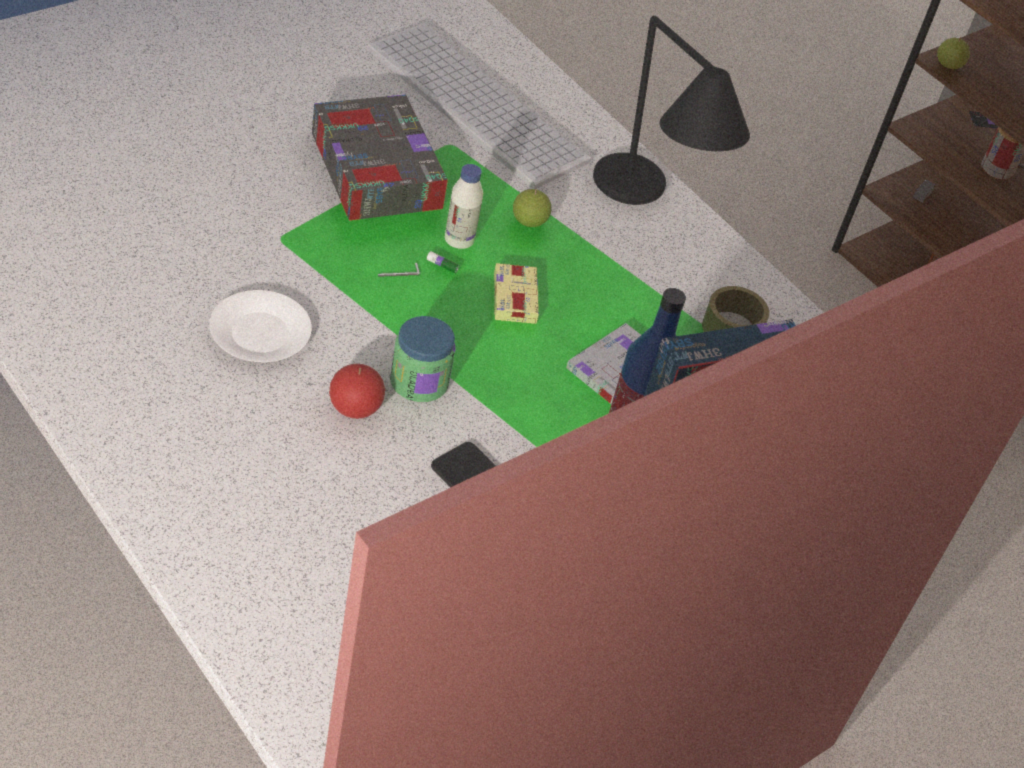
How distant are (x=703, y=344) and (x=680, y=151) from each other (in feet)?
6.977

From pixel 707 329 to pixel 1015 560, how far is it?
122.3 centimetres

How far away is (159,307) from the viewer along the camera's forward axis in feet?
7.710

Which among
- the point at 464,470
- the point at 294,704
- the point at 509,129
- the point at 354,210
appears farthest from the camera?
the point at 509,129

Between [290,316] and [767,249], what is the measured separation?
180.6 cm

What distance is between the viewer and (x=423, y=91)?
2.769 meters

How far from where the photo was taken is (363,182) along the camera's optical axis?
2.509 m

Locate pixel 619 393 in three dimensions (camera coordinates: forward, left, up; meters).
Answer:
(2.203, -0.145, -0.013)

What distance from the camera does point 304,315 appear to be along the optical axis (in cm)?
236.0

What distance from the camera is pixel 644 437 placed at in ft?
5.270

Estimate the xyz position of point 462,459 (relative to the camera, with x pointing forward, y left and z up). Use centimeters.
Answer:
(223.3, 6.8, -10.3)

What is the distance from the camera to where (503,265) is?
8.170 feet

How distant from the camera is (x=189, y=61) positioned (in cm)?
274.6

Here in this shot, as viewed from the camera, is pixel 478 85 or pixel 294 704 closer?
pixel 294 704

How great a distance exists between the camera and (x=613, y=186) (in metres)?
2.667

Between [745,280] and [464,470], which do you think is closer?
[464,470]

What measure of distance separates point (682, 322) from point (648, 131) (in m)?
1.730
